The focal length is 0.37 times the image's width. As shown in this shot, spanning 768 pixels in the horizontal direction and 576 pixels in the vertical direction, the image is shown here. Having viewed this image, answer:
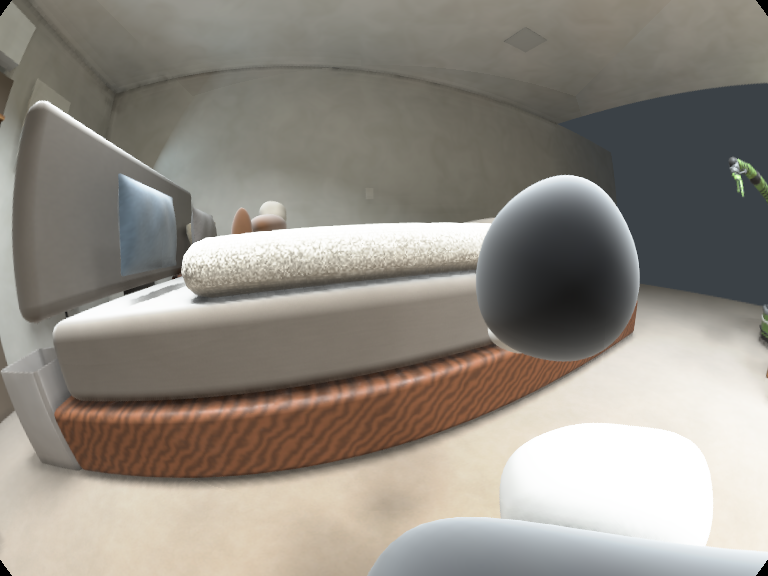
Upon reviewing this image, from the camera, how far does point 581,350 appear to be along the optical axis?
0.756 ft

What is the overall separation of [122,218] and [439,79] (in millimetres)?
3512

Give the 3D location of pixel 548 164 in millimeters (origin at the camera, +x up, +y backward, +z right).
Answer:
(1973, -3706, 2628)

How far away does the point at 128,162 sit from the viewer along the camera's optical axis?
0.95 m

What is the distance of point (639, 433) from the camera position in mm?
132

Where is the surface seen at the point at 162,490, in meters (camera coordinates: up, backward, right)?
(-0.626, -0.522, -0.684)

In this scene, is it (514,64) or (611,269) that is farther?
(514,64)

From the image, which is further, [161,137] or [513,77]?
[513,77]

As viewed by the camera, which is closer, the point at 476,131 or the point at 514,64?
the point at 514,64

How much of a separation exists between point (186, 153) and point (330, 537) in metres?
3.07

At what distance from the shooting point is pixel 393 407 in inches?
31.43

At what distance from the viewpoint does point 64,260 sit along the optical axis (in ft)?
1.74

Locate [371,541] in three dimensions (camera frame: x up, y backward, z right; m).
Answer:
(-0.597, -0.479, -0.029)

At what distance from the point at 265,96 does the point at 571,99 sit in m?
3.95

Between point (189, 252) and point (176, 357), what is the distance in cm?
29.1

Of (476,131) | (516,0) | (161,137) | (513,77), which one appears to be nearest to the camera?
(516,0)

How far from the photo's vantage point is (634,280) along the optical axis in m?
0.19

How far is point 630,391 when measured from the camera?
0.88m

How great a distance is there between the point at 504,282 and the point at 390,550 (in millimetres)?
245

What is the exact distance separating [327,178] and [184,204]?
4.561 feet

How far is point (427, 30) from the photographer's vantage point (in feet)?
6.01

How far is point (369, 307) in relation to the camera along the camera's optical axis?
782 millimetres

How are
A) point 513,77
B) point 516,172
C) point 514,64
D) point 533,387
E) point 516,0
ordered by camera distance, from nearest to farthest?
point 533,387
point 516,0
point 514,64
point 513,77
point 516,172
